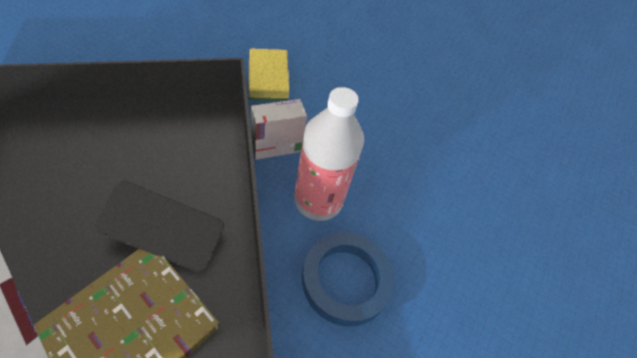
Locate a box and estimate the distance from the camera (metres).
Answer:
(277, 128), 0.601 metres

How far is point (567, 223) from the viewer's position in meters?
0.659

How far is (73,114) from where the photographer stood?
2.115ft

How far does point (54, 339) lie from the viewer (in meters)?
0.464

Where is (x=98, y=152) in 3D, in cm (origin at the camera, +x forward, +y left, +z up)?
(61.4, 31.6, 3.7)

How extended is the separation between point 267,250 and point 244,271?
0.041 m

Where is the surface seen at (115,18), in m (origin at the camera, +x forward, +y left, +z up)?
(0.778, 0.375, 0.296)

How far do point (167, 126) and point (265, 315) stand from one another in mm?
344

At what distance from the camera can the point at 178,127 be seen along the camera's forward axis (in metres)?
0.657

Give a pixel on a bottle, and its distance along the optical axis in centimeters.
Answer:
[329, 156], 48.7 centimeters

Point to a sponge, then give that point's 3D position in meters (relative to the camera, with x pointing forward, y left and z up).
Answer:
[268,75], at (0.710, 0.083, 0.169)

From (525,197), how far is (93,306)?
0.596m

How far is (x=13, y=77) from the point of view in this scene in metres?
0.605

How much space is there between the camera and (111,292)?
1.634ft

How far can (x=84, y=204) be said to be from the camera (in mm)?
569

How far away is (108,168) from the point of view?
0.603m

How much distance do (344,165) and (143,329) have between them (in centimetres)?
28.4
